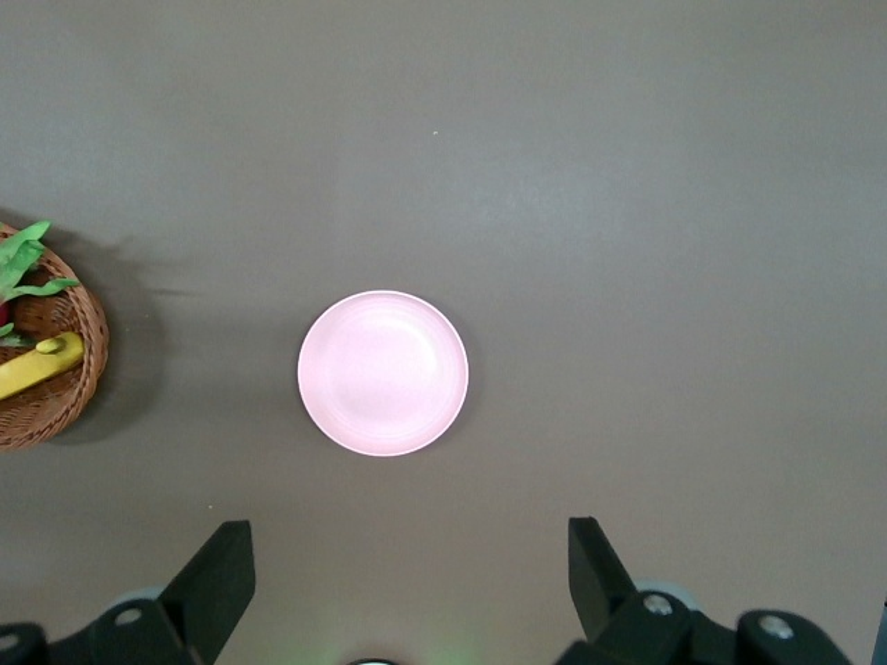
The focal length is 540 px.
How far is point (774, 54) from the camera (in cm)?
61.2
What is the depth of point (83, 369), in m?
0.564
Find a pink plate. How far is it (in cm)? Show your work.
Location: (383, 370)
Opposite edges: (297, 373), (469, 373)
Size in pixels = 469 - 297 = 172 px
Physical size: about 20.0 cm
Distance = focal length * physical size / size in pixels = 540 * 20.0 / 172 = 62.8 cm
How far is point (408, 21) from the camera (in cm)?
59.3
